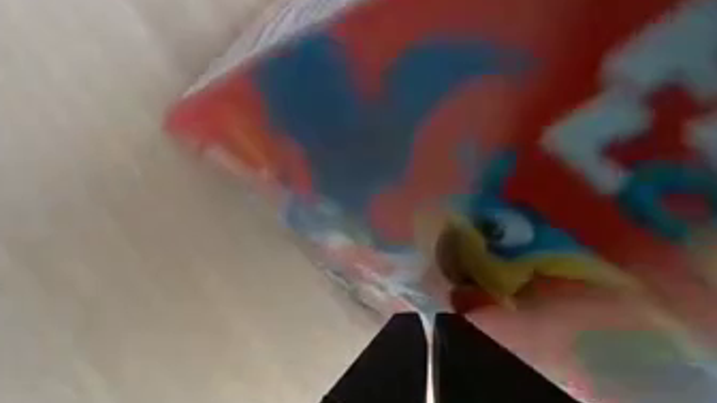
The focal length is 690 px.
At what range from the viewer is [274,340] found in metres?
0.136

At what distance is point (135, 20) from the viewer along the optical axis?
12.6cm

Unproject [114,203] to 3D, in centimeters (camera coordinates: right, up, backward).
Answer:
(-4.3, 0.0, -12.3)

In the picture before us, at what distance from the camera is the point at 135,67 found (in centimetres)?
12.6

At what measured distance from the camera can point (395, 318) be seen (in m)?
0.101

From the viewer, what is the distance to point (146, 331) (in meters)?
0.124

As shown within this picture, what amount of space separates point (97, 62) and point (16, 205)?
0.028 m

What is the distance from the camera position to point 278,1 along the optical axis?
0.422 ft

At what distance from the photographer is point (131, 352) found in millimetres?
123

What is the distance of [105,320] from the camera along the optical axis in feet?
0.398

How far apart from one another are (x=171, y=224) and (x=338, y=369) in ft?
0.147

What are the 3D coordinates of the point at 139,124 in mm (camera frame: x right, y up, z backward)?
(-39, 14, -126)

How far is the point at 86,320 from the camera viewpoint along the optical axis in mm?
120

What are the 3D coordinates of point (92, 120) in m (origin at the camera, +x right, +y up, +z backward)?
(-0.046, 0.014, -0.122)

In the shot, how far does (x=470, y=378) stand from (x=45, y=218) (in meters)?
0.077

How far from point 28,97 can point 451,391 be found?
0.084 metres
